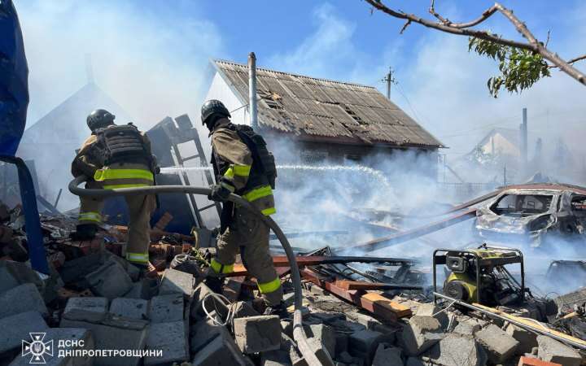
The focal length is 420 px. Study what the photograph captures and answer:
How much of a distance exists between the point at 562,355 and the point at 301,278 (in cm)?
256

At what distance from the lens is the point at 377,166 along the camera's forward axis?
16406mm

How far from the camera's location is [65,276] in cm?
342

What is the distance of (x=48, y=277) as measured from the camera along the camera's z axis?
315 centimetres

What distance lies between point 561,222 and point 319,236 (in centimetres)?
432

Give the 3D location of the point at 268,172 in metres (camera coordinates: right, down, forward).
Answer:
(-0.22, -0.09, 3.71)

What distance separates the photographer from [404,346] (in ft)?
10.6

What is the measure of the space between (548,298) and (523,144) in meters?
33.5

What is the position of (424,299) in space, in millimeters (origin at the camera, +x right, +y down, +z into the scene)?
(1445, 1284, 4617)

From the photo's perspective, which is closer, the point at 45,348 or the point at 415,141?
the point at 45,348

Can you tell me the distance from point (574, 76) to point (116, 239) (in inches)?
187

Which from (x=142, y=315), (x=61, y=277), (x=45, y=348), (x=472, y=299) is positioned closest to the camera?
(x=45, y=348)

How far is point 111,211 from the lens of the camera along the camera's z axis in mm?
6707

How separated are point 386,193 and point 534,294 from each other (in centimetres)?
928

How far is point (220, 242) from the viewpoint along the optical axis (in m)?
3.70

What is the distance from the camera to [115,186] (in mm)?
3834

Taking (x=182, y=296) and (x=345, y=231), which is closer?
(x=182, y=296)

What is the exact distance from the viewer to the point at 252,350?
8.93ft

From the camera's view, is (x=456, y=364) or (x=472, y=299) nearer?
(x=456, y=364)

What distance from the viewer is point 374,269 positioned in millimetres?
5984

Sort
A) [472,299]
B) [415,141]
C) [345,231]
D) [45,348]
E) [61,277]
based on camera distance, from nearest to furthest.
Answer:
[45,348]
[61,277]
[472,299]
[345,231]
[415,141]

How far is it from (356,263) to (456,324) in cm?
258

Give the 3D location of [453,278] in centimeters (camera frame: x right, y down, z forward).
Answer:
(161, 96, 422)
